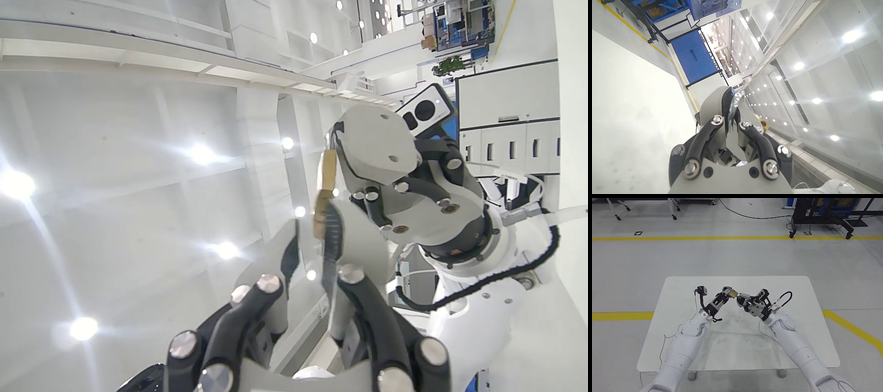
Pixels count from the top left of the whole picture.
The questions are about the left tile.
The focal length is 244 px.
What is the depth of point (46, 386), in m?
1.865
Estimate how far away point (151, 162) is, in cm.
264.6
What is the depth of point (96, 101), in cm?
220.8
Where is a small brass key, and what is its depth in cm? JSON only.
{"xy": [319, 215], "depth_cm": 13.3}
